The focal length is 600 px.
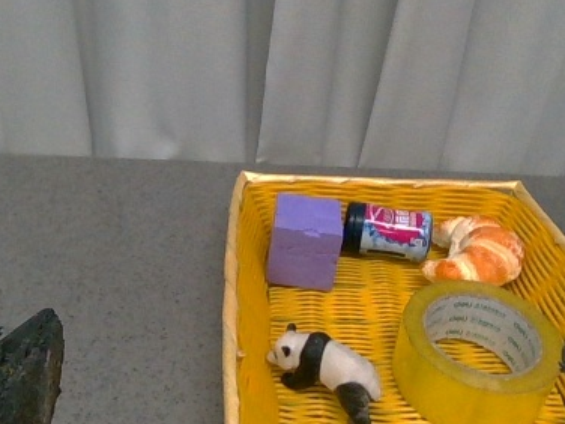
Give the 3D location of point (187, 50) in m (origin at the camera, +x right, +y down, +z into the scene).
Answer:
(-0.105, -0.178, 0.658)

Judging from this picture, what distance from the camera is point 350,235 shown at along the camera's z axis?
560mm

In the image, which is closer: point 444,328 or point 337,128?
point 444,328

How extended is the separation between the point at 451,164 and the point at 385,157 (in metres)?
0.090

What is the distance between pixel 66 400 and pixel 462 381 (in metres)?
0.273

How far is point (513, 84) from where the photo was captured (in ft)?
2.326

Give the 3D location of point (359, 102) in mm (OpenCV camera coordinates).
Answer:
(90, -128, 711)

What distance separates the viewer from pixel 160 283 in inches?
21.08

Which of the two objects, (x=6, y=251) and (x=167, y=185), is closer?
(x=6, y=251)

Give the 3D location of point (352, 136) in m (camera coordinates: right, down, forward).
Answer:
(0.084, -0.092, 0.732)

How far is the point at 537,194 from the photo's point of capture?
0.740m

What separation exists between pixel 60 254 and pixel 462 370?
0.370 m

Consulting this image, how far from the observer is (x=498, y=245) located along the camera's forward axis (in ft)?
1.736

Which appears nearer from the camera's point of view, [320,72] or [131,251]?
[131,251]

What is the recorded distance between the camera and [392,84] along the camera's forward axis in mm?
683

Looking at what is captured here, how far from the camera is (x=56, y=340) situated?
9.5 cm

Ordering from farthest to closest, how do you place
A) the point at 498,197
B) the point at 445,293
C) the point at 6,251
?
the point at 498,197
the point at 6,251
the point at 445,293

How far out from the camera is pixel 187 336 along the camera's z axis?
48.2cm

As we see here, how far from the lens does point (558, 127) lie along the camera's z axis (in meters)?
0.749

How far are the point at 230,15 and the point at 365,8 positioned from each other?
146 millimetres

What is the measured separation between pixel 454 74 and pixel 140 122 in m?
0.366

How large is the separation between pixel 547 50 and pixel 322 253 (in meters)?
0.383

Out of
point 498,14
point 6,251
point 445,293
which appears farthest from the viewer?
point 498,14
